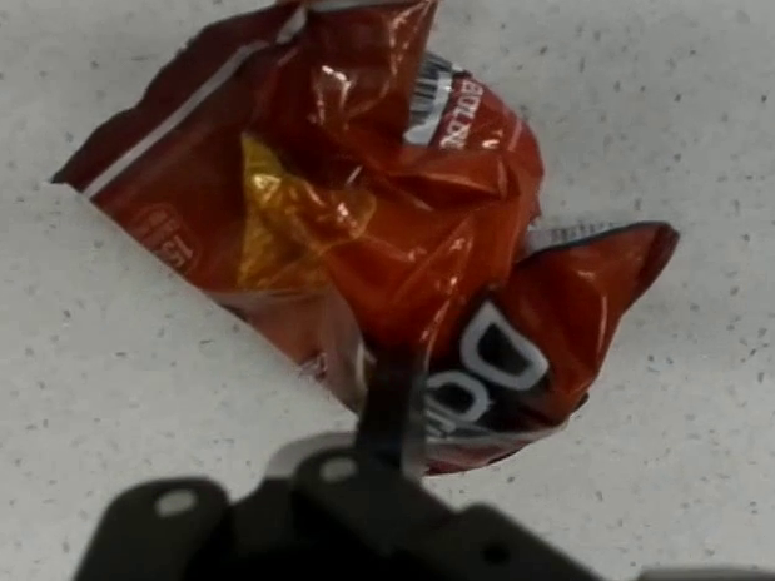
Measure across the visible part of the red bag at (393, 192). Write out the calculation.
True span ≈ 11.6 cm
Endpoints: (194, 39), (606, 355)
Span in the image = √((606 − 194)² + (355 − 39)²) = 519 px
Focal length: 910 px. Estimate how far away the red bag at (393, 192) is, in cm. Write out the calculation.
Distance = focal length × true span / span in the image = 910 × 11.6 / 519 = 20.3 cm
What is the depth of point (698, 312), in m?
0.268
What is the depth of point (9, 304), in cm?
28.6
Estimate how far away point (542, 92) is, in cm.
24.1
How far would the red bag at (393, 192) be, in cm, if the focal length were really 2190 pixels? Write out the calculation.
Distance = focal length × true span / span in the image = 2190 × 11.6 / 519 = 48.9 cm
